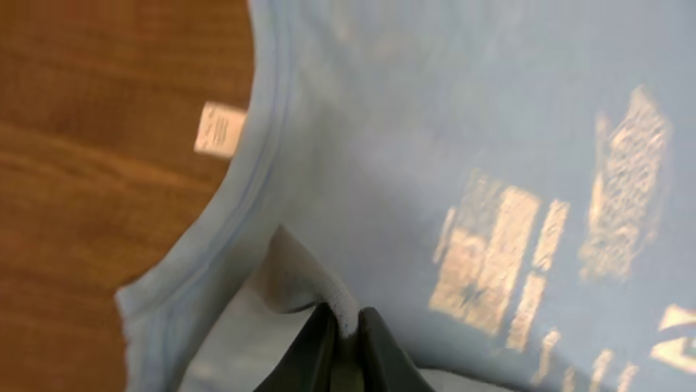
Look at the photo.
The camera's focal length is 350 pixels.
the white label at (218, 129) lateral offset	Left 0.073 m
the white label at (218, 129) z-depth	0.198 m
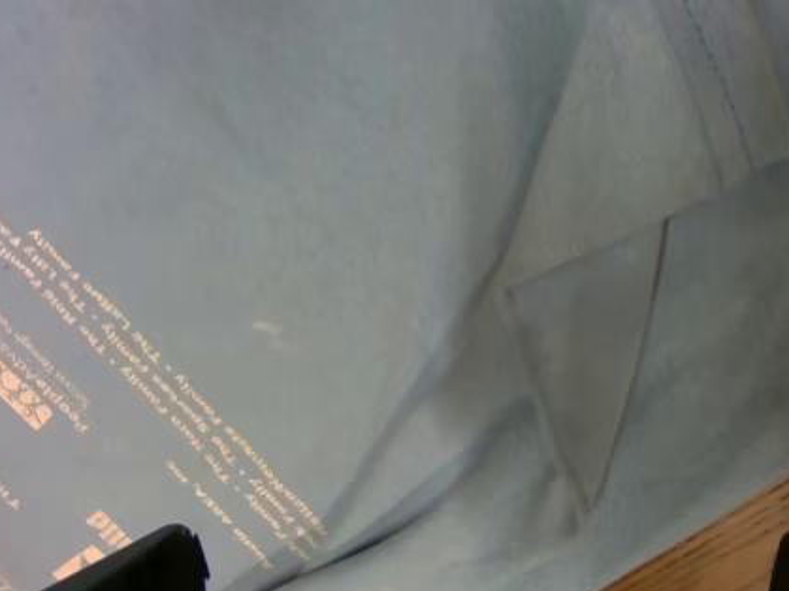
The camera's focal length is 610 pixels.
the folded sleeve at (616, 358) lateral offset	Right 0.033 m
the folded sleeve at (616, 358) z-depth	0.158 m
